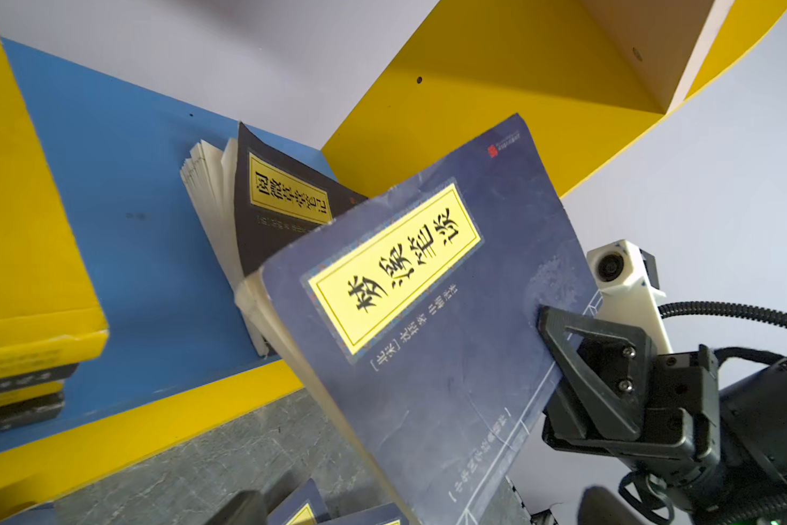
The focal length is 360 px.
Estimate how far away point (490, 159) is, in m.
0.189
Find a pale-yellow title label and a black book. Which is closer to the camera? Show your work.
Pale-yellow title label: pixel (371, 285), depth ≈ 12.5 cm
Black book: pixel (264, 198), depth ≈ 23.7 cm
Compare the depths: 12.5 < 23.7
Answer: pale-yellow title label
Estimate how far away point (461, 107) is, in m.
0.325
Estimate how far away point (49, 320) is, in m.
0.099
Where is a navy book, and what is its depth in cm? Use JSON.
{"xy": [395, 305], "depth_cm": 13.2}
